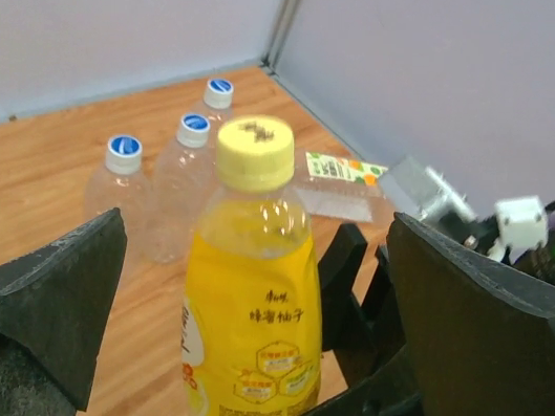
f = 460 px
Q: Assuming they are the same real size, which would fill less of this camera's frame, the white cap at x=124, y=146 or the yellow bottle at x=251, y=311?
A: the white cap
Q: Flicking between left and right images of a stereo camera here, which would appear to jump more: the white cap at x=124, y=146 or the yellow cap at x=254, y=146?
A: the yellow cap
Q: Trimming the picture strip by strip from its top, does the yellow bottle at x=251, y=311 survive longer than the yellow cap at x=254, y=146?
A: yes
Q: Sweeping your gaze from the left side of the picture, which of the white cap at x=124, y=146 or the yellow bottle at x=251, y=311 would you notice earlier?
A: the white cap
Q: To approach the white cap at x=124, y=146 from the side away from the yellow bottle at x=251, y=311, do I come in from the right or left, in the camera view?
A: left
